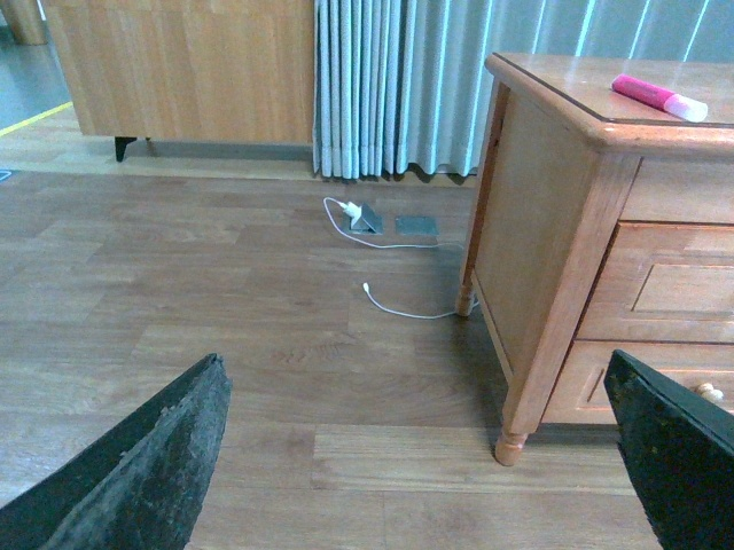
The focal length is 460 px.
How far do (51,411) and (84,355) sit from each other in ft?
0.437

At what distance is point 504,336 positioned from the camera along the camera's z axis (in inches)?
27.35

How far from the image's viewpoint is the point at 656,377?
0.088 metres

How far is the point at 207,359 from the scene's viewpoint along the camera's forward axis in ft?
0.302

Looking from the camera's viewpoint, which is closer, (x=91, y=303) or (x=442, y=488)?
(x=442, y=488)

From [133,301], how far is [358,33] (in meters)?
0.967

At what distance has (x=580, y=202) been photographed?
0.431 m

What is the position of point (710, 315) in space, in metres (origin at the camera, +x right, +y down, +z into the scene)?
(0.382, 0.038, 0.503)

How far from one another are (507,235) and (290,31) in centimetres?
104.8

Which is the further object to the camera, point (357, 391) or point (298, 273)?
point (298, 273)

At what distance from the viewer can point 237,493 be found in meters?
0.633

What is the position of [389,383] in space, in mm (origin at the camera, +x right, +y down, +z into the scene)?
(41, 183, 826)

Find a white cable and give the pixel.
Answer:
(389, 311)

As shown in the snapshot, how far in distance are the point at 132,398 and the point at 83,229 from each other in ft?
2.223

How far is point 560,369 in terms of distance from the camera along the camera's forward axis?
0.553m

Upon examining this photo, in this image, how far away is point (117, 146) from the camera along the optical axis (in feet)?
5.418

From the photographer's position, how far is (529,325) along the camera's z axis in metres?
0.557

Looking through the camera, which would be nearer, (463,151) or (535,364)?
(535,364)
